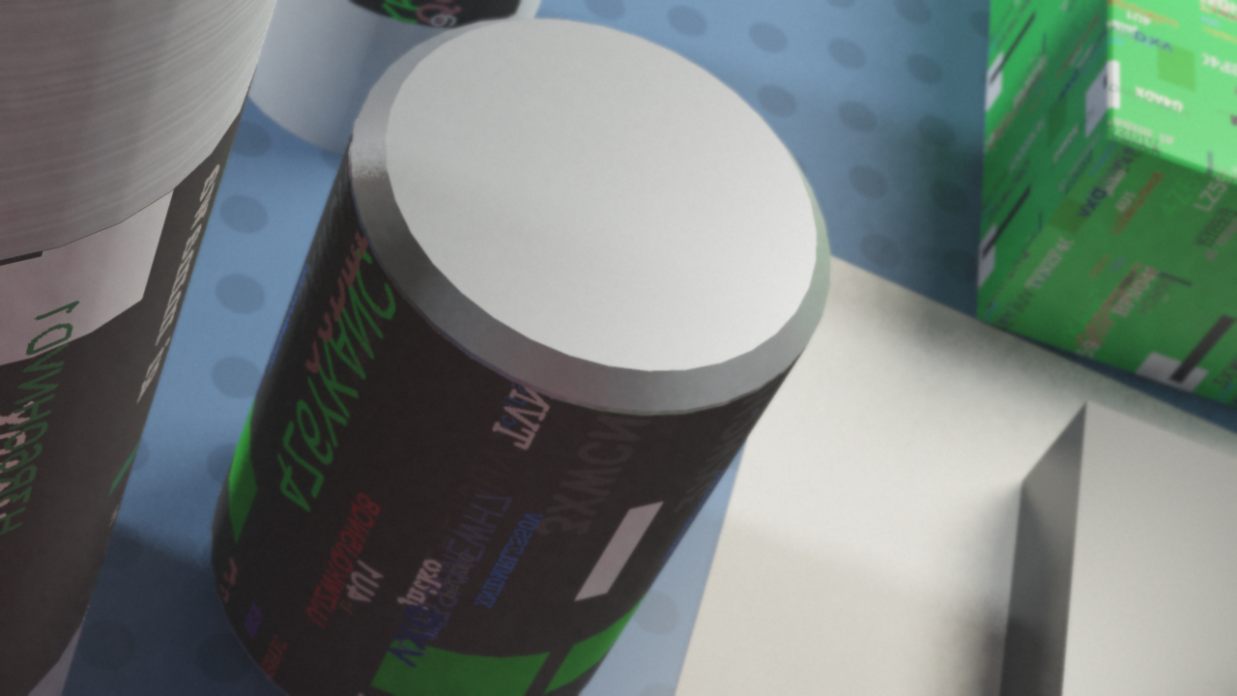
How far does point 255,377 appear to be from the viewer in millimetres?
443

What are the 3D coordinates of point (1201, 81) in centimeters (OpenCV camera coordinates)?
(12.0, -5.5, 48.9)

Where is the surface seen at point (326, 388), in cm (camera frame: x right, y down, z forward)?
(-4.3, 0.6, 35.2)

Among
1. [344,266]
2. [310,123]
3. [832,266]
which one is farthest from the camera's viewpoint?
[832,266]

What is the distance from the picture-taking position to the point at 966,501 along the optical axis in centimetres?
48.2

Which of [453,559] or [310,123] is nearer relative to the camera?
[453,559]

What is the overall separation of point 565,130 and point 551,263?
1.04 inches

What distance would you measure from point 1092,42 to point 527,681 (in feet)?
0.646

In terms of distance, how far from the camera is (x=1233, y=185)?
474 mm

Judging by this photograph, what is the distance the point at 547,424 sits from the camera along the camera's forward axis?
1.082 feet

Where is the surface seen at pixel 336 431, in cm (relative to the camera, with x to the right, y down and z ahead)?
(-4.2, 1.2, 35.4)

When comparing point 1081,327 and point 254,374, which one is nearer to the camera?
point 254,374

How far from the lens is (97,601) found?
404mm

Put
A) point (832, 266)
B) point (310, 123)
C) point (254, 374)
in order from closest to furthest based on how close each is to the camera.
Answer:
point (254, 374) → point (310, 123) → point (832, 266)

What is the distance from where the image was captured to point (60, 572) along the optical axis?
0.319m

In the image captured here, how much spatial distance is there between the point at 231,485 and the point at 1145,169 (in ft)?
0.639

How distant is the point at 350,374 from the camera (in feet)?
1.133

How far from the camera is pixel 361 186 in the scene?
33.5cm

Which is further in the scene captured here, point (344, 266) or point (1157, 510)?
point (1157, 510)

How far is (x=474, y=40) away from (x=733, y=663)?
14.0cm

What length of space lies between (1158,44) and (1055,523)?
0.105 m

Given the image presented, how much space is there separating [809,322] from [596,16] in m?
0.202

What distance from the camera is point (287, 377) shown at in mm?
366
